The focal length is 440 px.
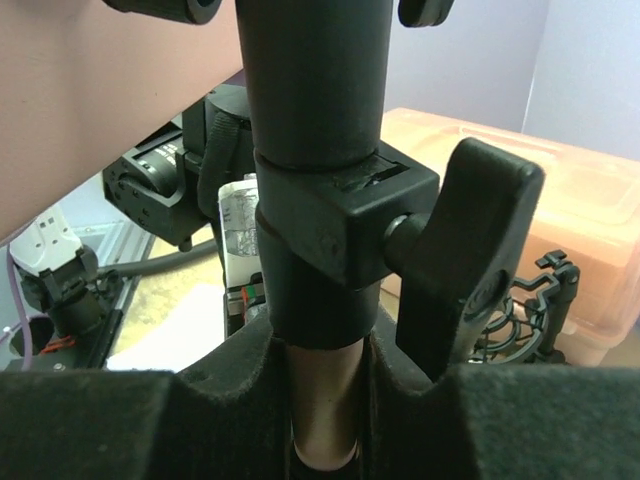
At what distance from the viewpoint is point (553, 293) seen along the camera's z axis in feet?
1.237

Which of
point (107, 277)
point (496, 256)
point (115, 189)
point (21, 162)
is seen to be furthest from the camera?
point (107, 277)

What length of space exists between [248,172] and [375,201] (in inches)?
6.97

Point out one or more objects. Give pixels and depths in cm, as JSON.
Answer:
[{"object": "shock-mount tripod", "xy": [528, 310], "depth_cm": 38.0}, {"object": "black collar", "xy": [328, 230], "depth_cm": 7.2}]

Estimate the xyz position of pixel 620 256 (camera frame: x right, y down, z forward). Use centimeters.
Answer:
(27.3, 1.5, 38.5)

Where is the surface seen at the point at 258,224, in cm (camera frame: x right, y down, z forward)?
(-1.2, -0.3, 8.5)

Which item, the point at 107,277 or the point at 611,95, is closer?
the point at 611,95

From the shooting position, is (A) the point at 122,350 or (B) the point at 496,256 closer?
(B) the point at 496,256

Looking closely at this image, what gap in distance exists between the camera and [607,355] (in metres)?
0.532

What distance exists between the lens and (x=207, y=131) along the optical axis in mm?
237

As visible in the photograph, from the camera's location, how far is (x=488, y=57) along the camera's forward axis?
2.511 feet

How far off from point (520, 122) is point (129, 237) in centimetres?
79.2

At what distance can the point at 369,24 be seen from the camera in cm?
6.5

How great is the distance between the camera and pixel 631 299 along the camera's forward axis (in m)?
0.410

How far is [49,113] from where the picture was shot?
0.336ft

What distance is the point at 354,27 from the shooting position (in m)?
0.063

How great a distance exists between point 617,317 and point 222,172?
1.315 feet

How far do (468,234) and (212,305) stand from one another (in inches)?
24.85
